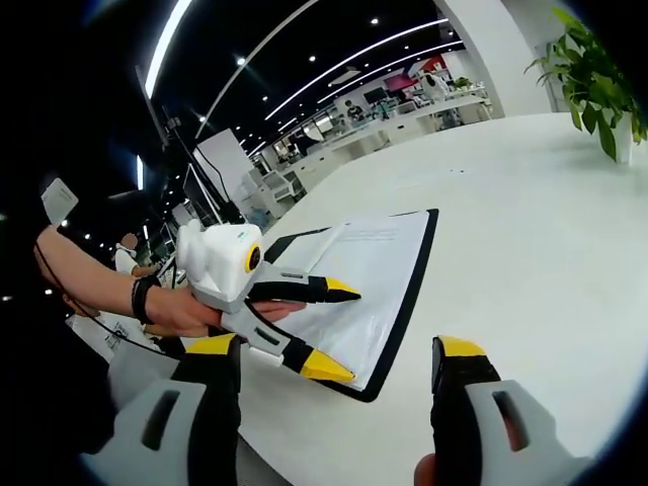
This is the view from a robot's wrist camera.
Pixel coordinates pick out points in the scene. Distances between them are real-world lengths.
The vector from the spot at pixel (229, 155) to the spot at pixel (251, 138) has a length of 127.2 centimeters.
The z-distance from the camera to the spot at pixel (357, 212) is 51.3 centimeters.
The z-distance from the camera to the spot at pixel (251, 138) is 502.4 centimeters.
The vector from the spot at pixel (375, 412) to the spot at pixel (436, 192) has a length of 39.8 centimeters.
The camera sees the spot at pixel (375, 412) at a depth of 14.5 centimeters.
